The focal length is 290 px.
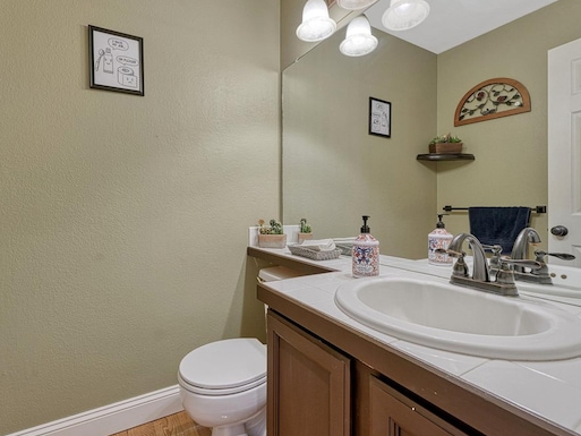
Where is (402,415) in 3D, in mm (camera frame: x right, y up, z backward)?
(195, -349, -540)

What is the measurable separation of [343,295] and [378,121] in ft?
2.74

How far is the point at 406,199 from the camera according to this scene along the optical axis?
1.21 metres

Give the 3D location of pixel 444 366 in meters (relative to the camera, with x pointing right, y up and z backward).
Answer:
(0.24, -0.24, -0.49)

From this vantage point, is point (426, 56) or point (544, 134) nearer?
point (544, 134)

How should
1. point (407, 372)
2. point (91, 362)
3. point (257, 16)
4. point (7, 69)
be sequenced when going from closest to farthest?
point (407, 372) → point (7, 69) → point (91, 362) → point (257, 16)

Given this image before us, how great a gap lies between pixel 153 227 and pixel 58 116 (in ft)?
2.12

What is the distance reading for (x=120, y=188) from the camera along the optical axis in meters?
1.34

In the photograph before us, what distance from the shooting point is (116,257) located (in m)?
1.34

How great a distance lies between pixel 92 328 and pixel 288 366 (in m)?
1.03

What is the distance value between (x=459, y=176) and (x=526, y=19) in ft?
1.49

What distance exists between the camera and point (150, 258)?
142 centimetres

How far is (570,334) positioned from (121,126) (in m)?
1.66

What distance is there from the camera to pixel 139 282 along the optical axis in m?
1.40

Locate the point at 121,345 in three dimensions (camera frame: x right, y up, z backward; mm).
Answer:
(-835, -629, -1358)

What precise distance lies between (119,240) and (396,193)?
1.29 meters

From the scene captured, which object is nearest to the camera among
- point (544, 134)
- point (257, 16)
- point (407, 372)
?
point (407, 372)

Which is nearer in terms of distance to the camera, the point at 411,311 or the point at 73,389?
the point at 411,311

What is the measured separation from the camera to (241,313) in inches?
68.5

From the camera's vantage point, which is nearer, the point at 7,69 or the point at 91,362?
the point at 7,69

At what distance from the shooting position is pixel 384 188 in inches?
50.1

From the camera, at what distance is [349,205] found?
1.43m

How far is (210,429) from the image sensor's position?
1.42 metres
